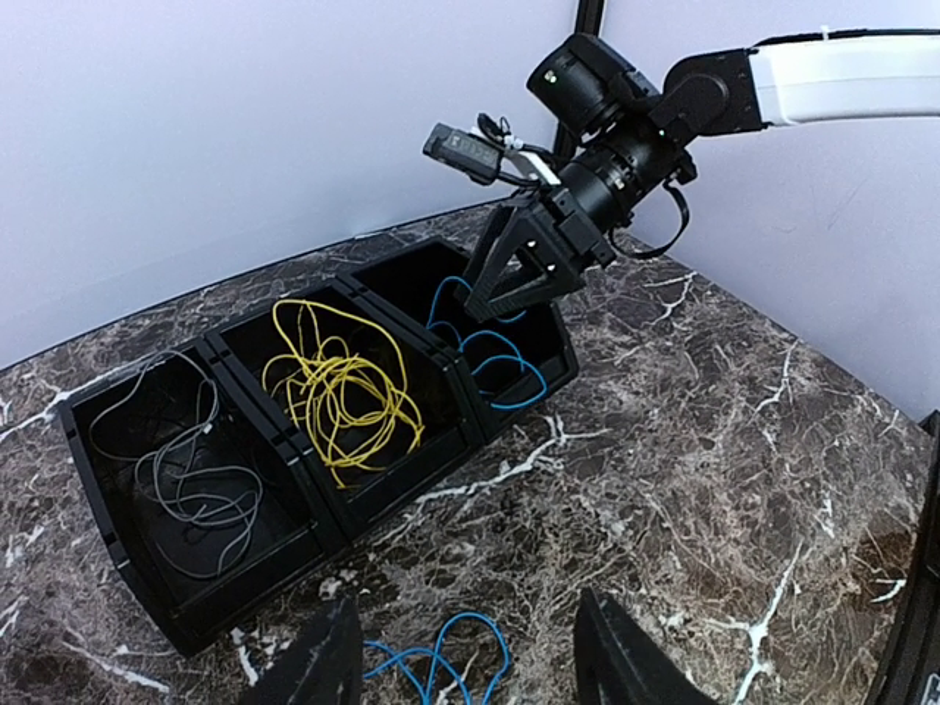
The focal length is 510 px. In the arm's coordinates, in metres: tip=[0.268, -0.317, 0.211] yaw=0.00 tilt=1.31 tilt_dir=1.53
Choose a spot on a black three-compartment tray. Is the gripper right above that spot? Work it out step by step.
Black three-compartment tray: at (312, 520)
Spot straight below the gripper: below the image
Gap right in the image ≈ -0.070 m
Gap up in the image ≈ 0.112 m
Image right, in the arm's axes = (cos(yaw), sin(yaw)) = (cos(0.00), sin(0.00)) = (1.000, 0.000)
Image up, in the arm's axes = (-sin(yaw), cos(yaw)) = (0.000, 1.000)
Move = gap right * image right + gap up * image up = -0.070 * (1.000, 0.000) + 0.112 * (0.000, 1.000) = (-0.070, 0.112) m
New position = tip + move = (0.268, -0.317) + (-0.070, 0.112) = (0.198, -0.205) m
Length of the move = sqrt((-0.070)^2 + 0.112^2) = 0.132 m
Lined up (within 0.02 m)? 0.132 >= 0.02, so no
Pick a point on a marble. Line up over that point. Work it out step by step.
Marble: at (713, 478)
Spot straight below the gripper: below the image
Gap right in the image ≈ 0.232 m
Gap up in the image ≈ 0.190 m
Image right, in the arm's axes = (cos(yaw), sin(yaw)) = (cos(0.00), sin(0.00)) = (1.000, 0.000)
Image up, in the arm's axes = (-sin(yaw), cos(yaw)) = (0.000, 1.000)
Move = gap right * image right + gap up * image up = 0.232 * (1.000, 0.000) + 0.190 * (0.000, 1.000) = (0.232, 0.190) m
New position = tip + move = (0.268, -0.317) + (0.232, 0.190) = (0.500, -0.127) m
Length of the move = sqrt(0.232^2 + 0.190^2) = 0.300 m
Lined up before the move (within 0.02 m)? 0.300 >= 0.02, so no
